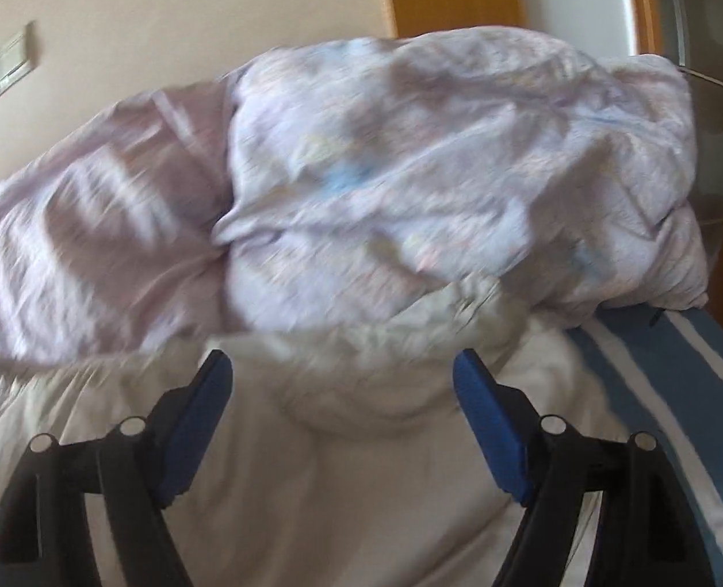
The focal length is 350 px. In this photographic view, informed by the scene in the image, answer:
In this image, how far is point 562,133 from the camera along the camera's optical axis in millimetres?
260

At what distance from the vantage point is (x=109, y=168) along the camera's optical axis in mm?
277

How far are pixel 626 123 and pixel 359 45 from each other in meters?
0.280

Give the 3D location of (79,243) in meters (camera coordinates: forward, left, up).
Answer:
(0.282, 0.297, 0.046)

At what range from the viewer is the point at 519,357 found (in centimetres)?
19.8

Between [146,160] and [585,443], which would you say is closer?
[585,443]

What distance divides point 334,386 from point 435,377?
6.0cm

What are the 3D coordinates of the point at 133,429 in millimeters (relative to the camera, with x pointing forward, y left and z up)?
(67, 53, -34)

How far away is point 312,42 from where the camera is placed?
317 mm

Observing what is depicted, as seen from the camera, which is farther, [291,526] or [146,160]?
[146,160]

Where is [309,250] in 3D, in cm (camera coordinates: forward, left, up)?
(29.6, 4.4, 3.6)

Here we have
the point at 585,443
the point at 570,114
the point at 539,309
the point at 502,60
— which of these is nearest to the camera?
the point at 585,443

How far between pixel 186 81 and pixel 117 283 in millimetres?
250

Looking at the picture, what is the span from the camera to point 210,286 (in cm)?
32.8

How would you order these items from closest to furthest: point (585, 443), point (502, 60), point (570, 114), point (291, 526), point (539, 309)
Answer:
point (585, 443) < point (291, 526) < point (502, 60) < point (570, 114) < point (539, 309)

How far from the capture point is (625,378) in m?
0.274

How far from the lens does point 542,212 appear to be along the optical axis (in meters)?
0.250

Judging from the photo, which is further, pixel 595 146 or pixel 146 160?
pixel 146 160

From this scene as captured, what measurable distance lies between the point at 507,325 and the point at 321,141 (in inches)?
7.73

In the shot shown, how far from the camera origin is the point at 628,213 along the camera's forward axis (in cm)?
27.5

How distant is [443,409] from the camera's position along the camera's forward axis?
7.69 inches

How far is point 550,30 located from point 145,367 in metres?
0.532

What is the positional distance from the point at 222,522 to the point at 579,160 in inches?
14.12
